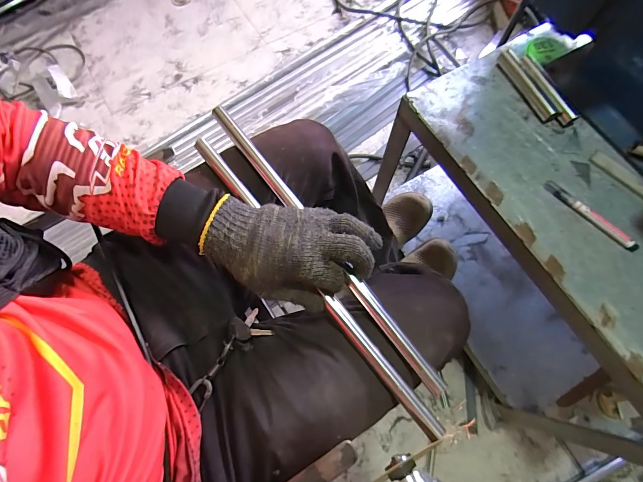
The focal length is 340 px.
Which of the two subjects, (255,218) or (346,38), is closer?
(255,218)

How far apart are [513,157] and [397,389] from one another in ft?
1.203

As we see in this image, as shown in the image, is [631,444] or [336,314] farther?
[631,444]

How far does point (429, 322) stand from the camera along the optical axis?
36.7 cm

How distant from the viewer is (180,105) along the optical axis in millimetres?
1195

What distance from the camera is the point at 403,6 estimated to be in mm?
1252

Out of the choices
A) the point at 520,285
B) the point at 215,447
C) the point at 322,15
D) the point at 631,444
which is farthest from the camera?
the point at 322,15

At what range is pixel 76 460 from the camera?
0.741ft

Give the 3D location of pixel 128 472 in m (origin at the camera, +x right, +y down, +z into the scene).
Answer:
(-0.146, 0.176, 0.258)

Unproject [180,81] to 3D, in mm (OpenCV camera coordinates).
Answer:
(-497, -562, 1200)

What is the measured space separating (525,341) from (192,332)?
2.457ft

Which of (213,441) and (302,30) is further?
(302,30)

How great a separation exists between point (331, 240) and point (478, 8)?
4.429 ft

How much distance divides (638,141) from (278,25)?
1.195 m

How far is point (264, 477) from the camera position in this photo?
13.10 inches

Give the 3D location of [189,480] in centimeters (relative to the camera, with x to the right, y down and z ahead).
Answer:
(-12.2, 22.2, 31.4)

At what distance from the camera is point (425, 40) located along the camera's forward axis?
120.6cm

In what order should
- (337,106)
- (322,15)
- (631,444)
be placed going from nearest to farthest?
(631,444), (337,106), (322,15)

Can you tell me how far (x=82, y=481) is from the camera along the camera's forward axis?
228 millimetres

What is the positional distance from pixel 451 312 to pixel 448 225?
0.543 metres

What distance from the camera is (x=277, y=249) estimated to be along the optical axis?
32.5 cm

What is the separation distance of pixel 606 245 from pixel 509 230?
12.1cm

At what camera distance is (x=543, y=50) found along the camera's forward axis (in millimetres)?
542
